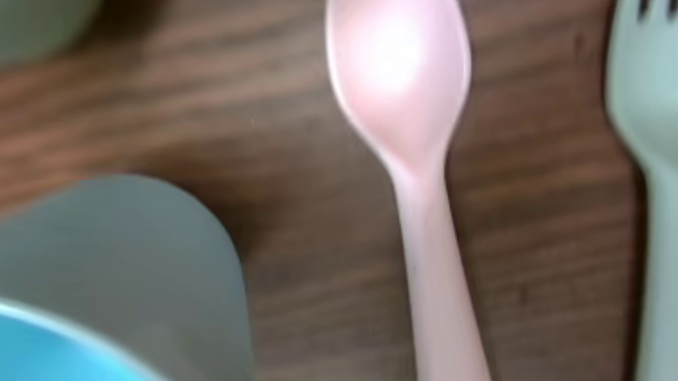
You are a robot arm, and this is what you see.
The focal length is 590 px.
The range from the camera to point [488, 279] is 16.0 cm.
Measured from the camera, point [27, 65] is 16.1 cm away.
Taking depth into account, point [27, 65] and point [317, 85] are 8.6 cm apart.
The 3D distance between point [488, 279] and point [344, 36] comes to 7.3 cm.
